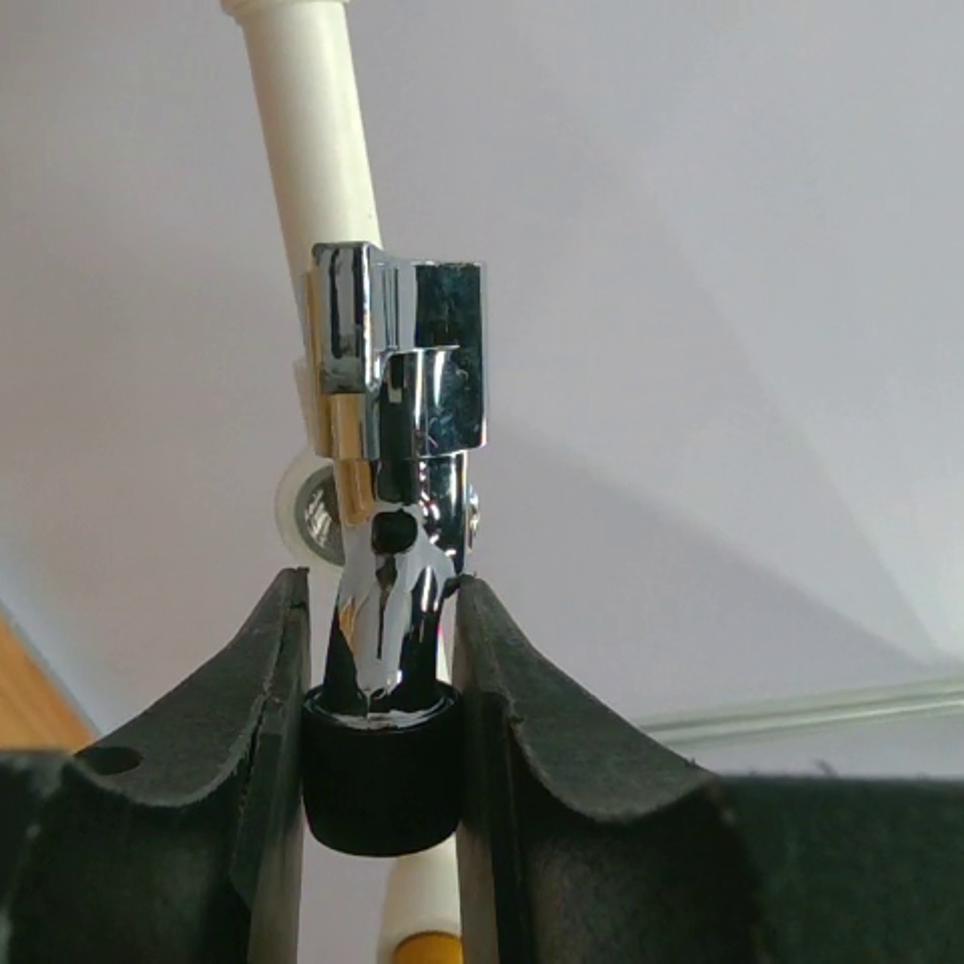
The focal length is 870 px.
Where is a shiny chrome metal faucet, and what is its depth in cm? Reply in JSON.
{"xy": [394, 312], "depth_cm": 11.5}
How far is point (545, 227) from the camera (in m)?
0.56
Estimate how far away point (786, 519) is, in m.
0.77
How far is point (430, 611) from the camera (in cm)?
11.9
